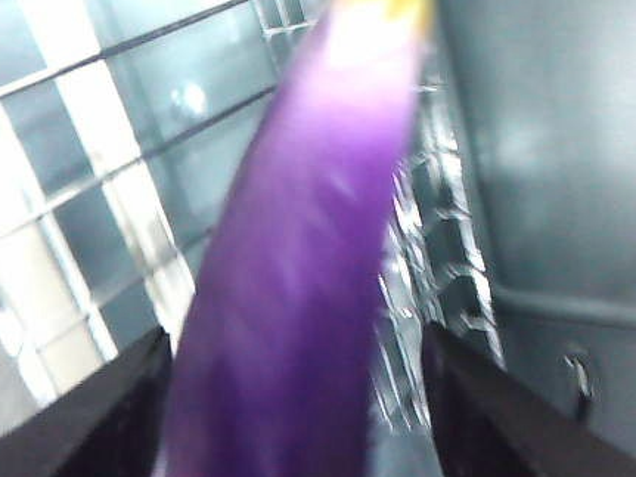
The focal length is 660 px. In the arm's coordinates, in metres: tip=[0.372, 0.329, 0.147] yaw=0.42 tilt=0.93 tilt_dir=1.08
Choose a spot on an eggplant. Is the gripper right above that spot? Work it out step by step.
Eggplant: at (313, 250)
Going straight down, the gripper lands at: (15, 319)
Error right in the image ≈ -0.011 m (measured parallel to the ground, though from here the point appears right of the landing spot)
Error up in the image ≈ 0.017 m
Image right, in the arm's axes = (cos(yaw), sin(yaw)) = (cos(0.42), sin(0.42)) = (0.913, 0.408)
Image up, in the arm's axes = (-sin(yaw), cos(yaw)) = (-0.408, 0.913)
Move = error right × image right + error up × image up = -0.011 × (0.913, 0.408) + 0.017 × (-0.408, 0.913) = (-0.017, 0.011) m
New position = tip + move = (0.372, 0.329) + (-0.017, 0.011) = (0.355, 0.340) m
Distance to move = √((-0.017)² + 0.011²) = 0.02025 m
Lined up (within 0.02 m)? 0.02025 ≥ 0.02, so no
